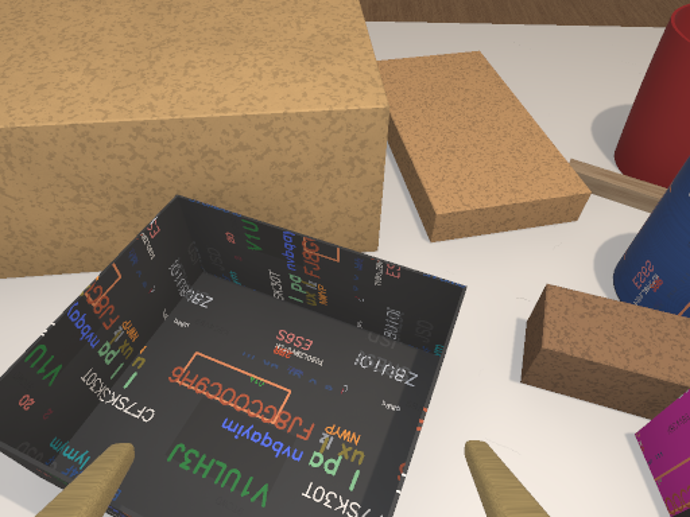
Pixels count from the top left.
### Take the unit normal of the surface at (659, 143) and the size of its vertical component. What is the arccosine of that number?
85 deg.

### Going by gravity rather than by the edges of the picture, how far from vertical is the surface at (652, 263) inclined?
0 deg.

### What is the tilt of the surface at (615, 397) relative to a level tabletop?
90 deg.

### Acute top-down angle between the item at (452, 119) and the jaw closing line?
80 deg.

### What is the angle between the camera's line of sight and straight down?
41 deg.

